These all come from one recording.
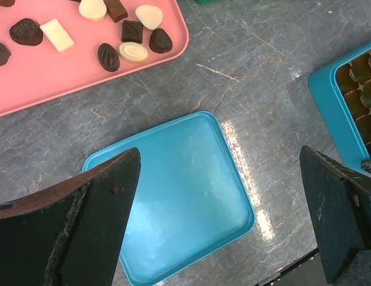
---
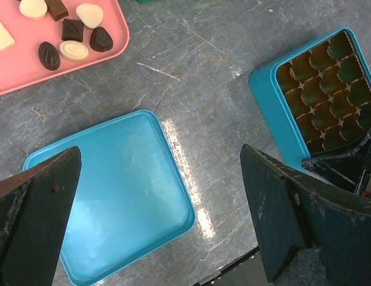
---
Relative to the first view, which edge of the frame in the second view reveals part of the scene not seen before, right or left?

right

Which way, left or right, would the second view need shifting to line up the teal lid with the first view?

right

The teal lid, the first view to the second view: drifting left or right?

left

